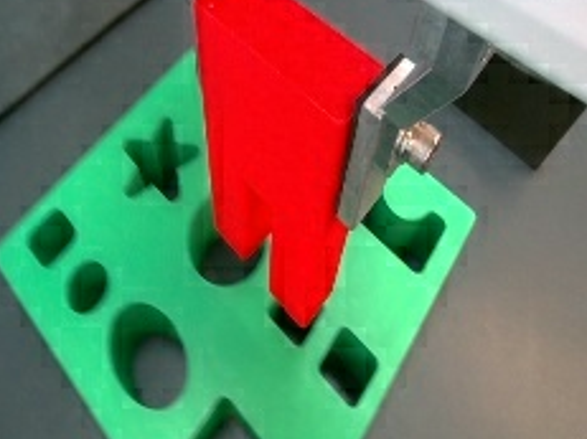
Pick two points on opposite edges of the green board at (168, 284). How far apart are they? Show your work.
Actual size ≈ 24.3 cm
Edge pixels: (31, 213), (383, 395)
Size in pixels = sqrt((383 - 31)^2 + (395 - 213)^2) = 396 px
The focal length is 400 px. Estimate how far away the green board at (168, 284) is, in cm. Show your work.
Depth = focal length * actual size / size in pixels = 400 * 24.3 / 396 = 24.5 cm
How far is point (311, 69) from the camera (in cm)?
12.3
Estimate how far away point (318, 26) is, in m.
0.131
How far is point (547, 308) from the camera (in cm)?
29.1
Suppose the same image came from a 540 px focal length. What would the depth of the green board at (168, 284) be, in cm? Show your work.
Depth = focal length * actual size / size in pixels = 540 * 24.3 / 396 = 33.1 cm
